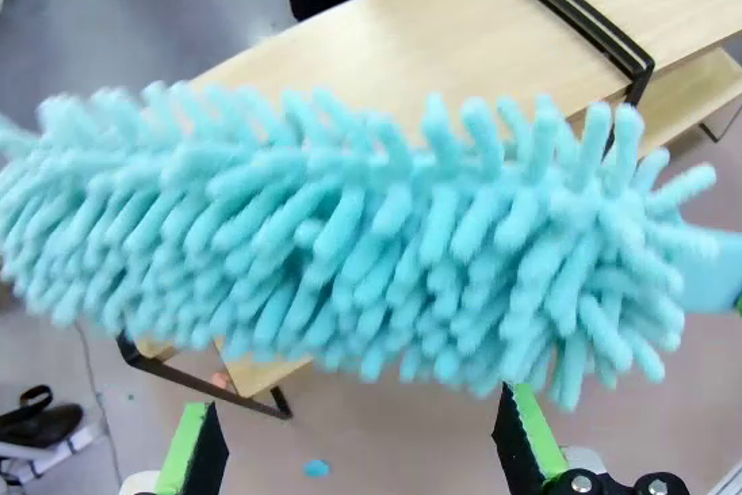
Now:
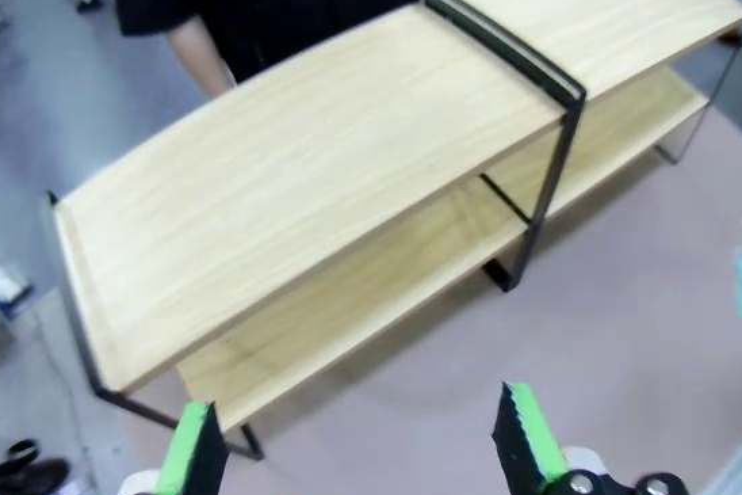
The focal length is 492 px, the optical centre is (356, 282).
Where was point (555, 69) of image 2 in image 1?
[621, 36]
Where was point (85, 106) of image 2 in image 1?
[105, 49]
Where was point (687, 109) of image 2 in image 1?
[736, 87]
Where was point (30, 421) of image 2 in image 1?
[43, 366]
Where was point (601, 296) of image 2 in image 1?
hidden
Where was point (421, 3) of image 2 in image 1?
out of view
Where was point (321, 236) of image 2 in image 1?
hidden
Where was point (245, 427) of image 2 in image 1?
[274, 389]
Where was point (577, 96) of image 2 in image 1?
[644, 67]
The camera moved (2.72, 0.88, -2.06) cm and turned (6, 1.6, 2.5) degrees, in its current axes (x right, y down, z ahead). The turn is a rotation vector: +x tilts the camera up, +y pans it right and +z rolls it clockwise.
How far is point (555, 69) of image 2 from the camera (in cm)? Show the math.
Same point in image 1: (621, 36)
Lens distortion: too large to triangulate
Depth by eye ≈ 35.2 cm
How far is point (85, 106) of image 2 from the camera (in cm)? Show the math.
Same point in image 1: (105, 49)
Lens distortion: too large to triangulate
Depth by eye ≈ 229.1 cm
